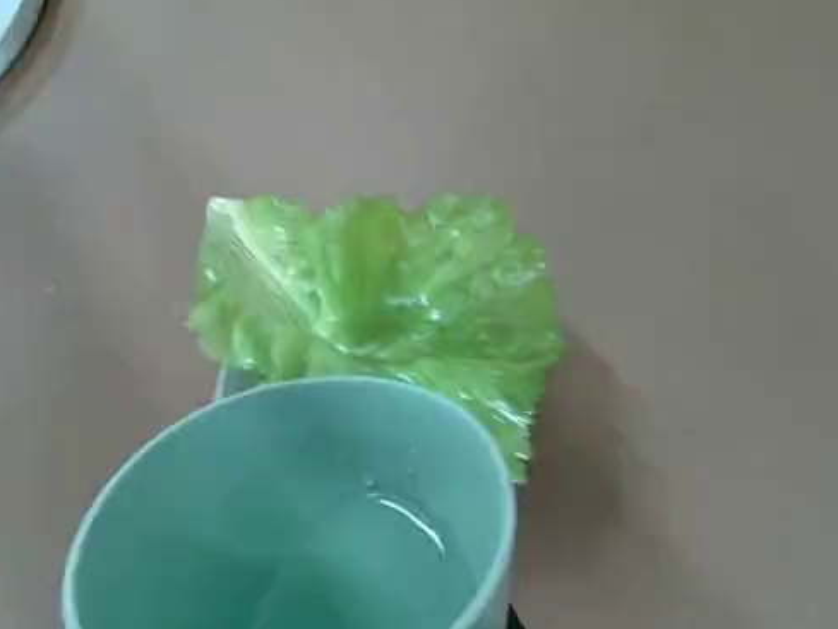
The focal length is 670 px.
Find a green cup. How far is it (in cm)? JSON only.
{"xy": [292, 578], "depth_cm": 15.3}
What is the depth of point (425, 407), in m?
0.129
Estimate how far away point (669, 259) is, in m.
0.261
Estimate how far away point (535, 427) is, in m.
0.265
